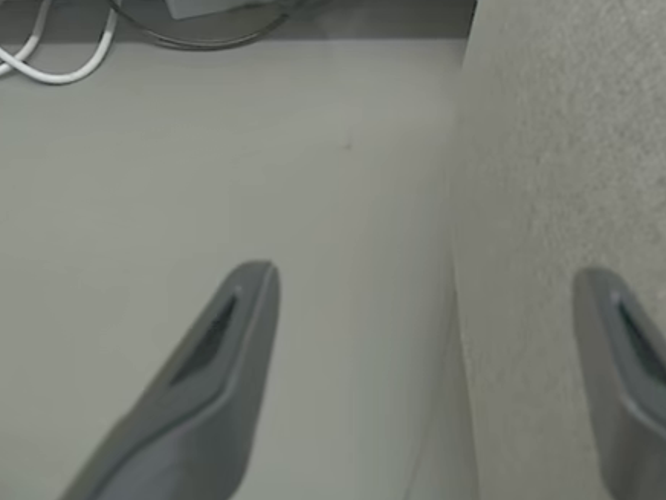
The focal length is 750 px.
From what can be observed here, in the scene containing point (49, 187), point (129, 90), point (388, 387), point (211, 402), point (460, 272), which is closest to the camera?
point (211, 402)

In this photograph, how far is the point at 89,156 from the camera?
58.8cm

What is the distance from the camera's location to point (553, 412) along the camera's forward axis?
200mm

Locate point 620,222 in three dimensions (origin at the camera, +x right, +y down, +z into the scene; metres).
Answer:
(0.068, -0.007, 0.170)

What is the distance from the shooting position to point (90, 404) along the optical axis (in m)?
0.464

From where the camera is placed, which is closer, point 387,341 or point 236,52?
point 387,341

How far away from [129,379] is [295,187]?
184 millimetres

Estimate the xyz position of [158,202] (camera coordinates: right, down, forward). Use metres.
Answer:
(-0.125, -0.034, 0.559)

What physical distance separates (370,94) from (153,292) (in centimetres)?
24.7

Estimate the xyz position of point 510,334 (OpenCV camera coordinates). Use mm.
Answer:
(60, 28, 247)

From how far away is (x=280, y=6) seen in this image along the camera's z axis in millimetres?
686

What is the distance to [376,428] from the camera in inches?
17.63

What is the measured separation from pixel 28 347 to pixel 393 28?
40.8cm

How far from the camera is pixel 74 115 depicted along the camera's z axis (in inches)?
24.24

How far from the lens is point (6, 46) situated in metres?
0.658

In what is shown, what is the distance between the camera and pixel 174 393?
0.085 meters

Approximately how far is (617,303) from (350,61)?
0.591 metres

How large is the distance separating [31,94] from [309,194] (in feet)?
0.811

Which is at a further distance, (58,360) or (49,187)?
(49,187)

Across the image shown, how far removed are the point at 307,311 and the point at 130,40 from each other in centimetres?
31.8

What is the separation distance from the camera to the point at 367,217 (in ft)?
1.796

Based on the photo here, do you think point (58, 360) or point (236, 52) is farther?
point (236, 52)

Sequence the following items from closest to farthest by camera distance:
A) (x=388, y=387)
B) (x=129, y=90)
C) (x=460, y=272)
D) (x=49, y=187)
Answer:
(x=460, y=272)
(x=388, y=387)
(x=49, y=187)
(x=129, y=90)
